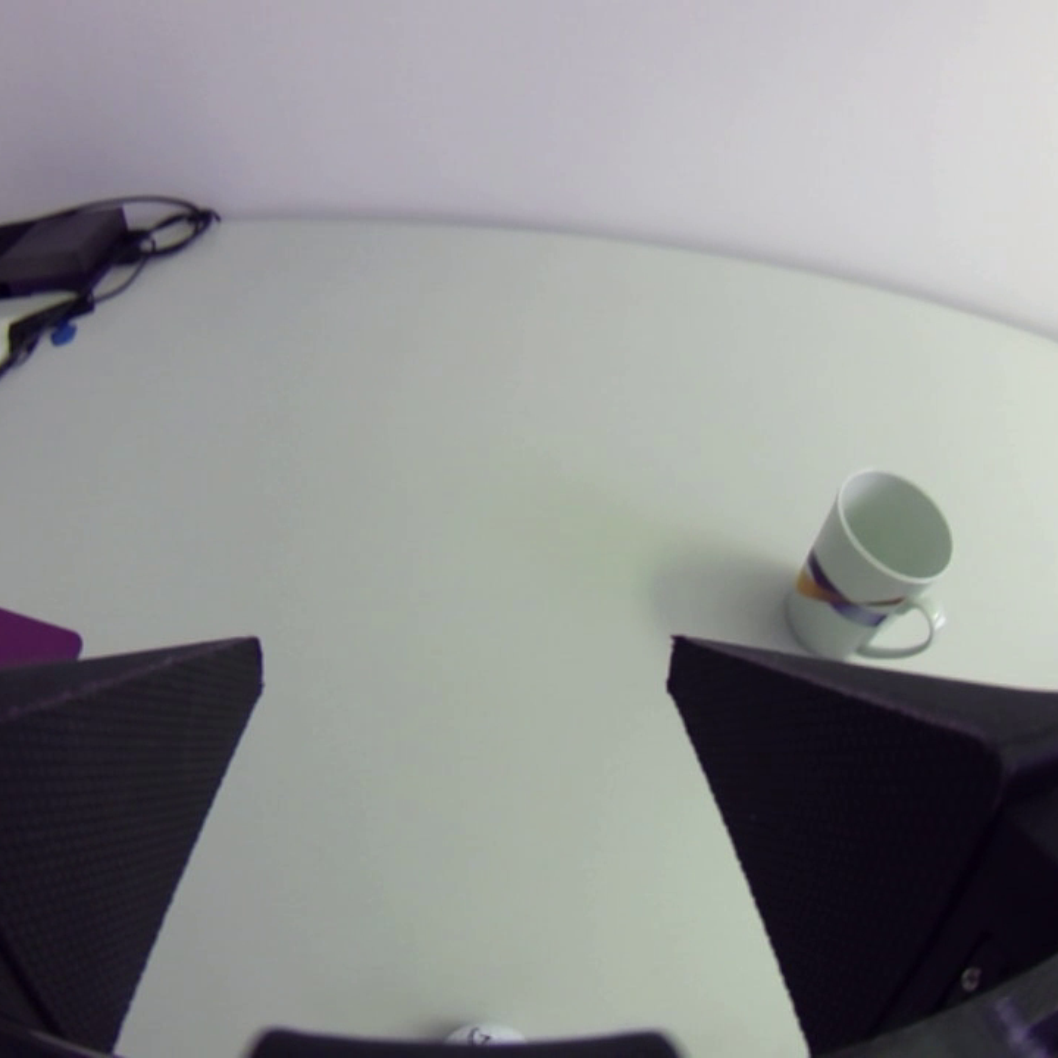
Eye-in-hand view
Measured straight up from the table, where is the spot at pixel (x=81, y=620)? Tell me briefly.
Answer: The spot at pixel (x=81, y=620) is 0.0 cm above the table.
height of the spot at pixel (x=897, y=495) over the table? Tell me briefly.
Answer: The spot at pixel (x=897, y=495) is 9.1 cm above the table.
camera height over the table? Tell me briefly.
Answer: The lens's height over the table is 34.7 cm.
